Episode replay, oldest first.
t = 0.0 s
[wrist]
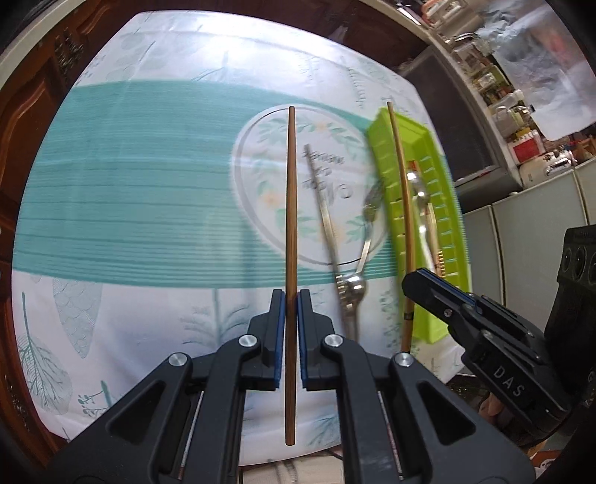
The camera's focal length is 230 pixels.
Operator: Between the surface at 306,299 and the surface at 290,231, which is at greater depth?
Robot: The surface at 290,231 sits farther back.
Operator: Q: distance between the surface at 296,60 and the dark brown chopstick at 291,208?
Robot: It's about 0.297 m.
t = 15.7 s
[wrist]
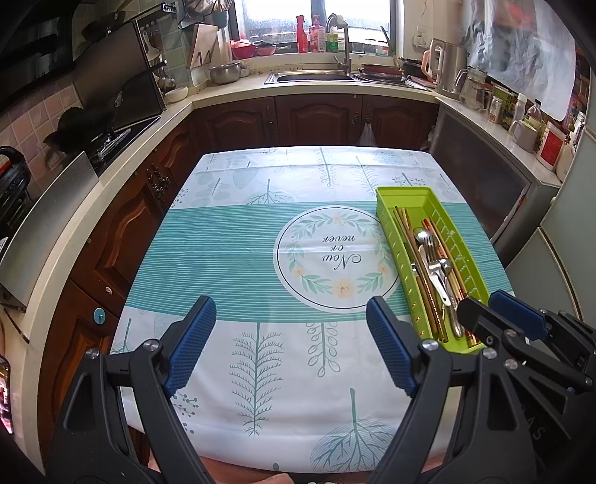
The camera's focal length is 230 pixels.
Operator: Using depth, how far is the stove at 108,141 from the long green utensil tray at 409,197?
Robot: roughly 0.906 m
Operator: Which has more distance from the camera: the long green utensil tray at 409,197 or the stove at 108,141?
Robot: It's the stove.
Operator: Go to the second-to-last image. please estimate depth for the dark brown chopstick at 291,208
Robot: 0.137 m, roughly.
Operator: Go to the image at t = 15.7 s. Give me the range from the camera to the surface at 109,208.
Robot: 0.399 m from the camera.
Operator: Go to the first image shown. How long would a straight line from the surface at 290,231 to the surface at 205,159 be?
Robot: The distance is about 0.122 m.
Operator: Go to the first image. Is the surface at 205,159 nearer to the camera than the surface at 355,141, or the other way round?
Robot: Pretty sure it's the surface at 205,159.
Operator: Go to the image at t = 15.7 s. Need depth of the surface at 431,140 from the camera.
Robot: The depth is 0.879 m.
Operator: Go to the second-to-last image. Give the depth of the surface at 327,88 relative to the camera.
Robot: Maybe 0.291 m.
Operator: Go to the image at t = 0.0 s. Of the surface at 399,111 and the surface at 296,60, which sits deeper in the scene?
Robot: The surface at 399,111 is the farther one.
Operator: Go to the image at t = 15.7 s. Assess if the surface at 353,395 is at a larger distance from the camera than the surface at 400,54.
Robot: no
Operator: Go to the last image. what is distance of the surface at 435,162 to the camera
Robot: The camera is 0.528 m from the surface at 435,162.
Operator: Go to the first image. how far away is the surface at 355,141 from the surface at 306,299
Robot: Close to 0.242 m.
